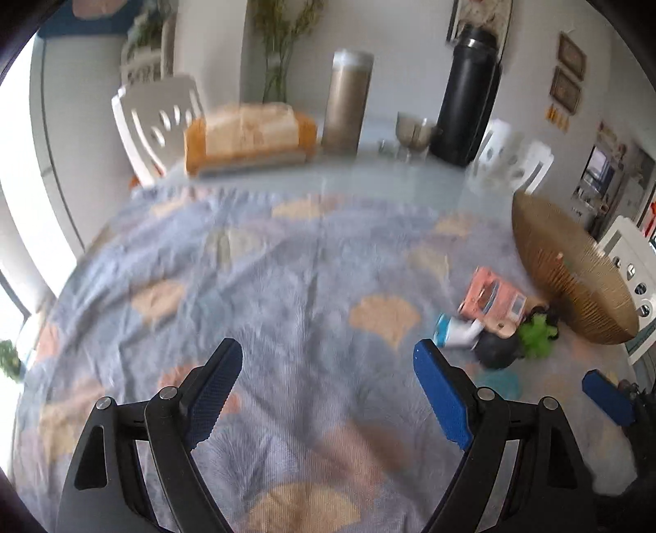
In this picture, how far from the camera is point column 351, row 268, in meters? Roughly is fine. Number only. 0.21
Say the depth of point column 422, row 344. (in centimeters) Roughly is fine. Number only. 11
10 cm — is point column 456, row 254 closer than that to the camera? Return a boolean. false
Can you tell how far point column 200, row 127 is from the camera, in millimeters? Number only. 279
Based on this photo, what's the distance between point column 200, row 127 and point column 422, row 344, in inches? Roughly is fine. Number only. 14
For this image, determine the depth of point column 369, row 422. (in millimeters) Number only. 125
